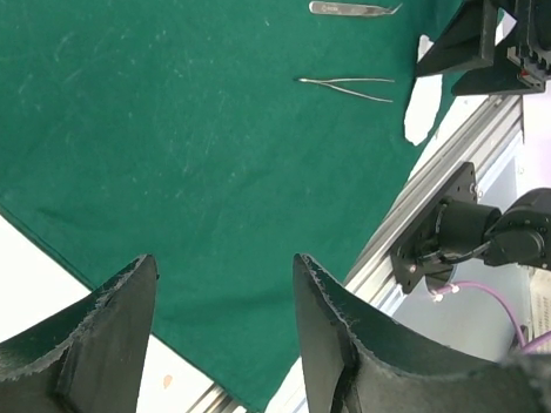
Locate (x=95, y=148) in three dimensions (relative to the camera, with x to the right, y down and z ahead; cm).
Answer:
(-10.0, -3.2, 24.8)

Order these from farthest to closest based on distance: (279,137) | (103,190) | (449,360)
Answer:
(279,137) → (103,190) → (449,360)

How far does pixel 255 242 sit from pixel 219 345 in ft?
0.264

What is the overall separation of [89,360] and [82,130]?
0.619 ft

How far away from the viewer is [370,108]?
432 millimetres

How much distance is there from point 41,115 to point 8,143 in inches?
0.85

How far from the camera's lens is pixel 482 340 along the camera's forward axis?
75.8cm

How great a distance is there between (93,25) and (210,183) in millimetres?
124

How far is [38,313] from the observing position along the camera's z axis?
0.805 ft

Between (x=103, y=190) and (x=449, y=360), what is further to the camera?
(x=103, y=190)

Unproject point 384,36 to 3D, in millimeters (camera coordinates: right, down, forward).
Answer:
(103, -161, 430)

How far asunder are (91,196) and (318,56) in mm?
217

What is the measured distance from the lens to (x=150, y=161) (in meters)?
0.276

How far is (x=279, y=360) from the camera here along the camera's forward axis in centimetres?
39.1

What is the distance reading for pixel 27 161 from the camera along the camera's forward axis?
0.223 metres

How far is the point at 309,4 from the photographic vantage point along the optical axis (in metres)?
0.351

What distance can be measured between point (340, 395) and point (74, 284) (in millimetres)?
215

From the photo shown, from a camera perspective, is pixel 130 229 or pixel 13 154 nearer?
pixel 13 154

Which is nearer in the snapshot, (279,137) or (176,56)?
(176,56)

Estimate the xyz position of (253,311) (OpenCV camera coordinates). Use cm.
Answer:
(-1.8, 8.1, 36.0)

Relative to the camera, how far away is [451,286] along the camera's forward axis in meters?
0.622

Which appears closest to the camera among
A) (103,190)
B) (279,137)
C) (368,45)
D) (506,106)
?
(103,190)

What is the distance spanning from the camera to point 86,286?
0.859 ft
